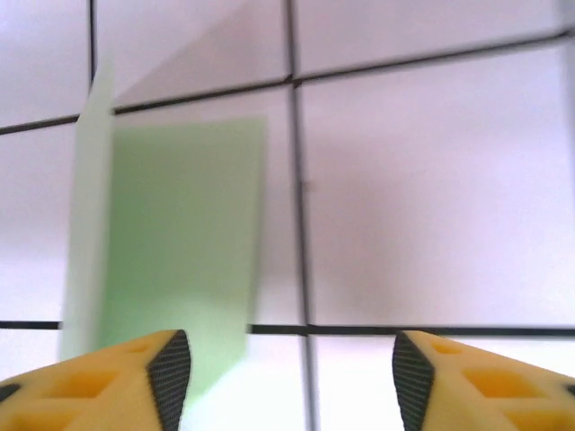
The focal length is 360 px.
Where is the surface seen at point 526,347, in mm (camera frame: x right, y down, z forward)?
(82, 44, 119)

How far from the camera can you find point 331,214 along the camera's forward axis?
139 mm

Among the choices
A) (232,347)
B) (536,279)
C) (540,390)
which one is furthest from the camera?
(232,347)

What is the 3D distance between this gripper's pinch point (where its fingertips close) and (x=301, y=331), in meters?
0.05

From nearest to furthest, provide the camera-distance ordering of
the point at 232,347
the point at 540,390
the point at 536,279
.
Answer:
the point at 540,390 < the point at 536,279 < the point at 232,347

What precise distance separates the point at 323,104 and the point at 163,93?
74mm

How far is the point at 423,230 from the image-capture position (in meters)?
0.13

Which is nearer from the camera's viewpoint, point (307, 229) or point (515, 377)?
point (515, 377)

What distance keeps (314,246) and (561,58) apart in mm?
107

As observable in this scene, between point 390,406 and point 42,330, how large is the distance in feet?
0.54

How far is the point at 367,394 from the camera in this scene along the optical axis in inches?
5.19

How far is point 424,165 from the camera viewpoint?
0.13 metres

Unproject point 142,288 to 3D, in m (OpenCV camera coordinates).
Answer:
(-0.065, 0.032, 0.160)

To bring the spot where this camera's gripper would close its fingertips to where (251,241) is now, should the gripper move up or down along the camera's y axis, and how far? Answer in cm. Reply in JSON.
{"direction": "up", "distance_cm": 2.5}

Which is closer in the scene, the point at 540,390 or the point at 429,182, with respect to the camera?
the point at 540,390

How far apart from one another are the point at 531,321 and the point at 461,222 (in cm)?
4.0

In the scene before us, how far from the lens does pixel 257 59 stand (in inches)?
5.90

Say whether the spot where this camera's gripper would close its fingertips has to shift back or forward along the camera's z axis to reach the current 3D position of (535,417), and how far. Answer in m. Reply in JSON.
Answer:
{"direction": "back", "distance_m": 0.035}

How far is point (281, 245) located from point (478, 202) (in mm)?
74

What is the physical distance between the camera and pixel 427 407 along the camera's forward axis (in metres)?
0.07

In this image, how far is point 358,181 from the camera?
13.6cm

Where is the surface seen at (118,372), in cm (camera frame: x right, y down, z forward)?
(-3.4, 3.1, 7.1)

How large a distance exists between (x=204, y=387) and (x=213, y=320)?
2.9cm

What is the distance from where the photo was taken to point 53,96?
0.586 ft

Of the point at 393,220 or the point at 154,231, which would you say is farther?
the point at 154,231

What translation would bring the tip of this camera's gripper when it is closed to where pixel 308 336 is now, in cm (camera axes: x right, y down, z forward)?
(0.7, 1.2, 4.5)

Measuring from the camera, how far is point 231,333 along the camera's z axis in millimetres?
147
